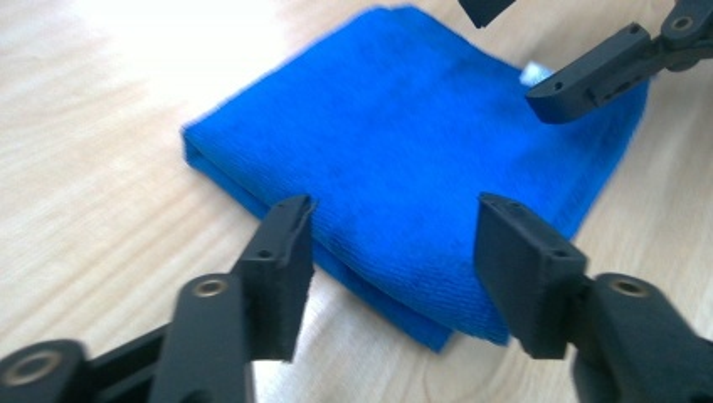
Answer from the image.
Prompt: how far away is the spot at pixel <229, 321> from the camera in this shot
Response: 5.8 centimeters

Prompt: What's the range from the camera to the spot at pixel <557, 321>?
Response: 7.0 centimeters

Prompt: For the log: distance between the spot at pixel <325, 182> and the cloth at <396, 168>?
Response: 3.2 centimeters

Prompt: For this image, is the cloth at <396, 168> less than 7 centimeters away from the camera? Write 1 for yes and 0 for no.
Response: 0

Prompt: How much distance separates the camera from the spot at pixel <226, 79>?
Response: 20.9 centimeters

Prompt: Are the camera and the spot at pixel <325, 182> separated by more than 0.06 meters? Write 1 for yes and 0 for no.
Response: 1

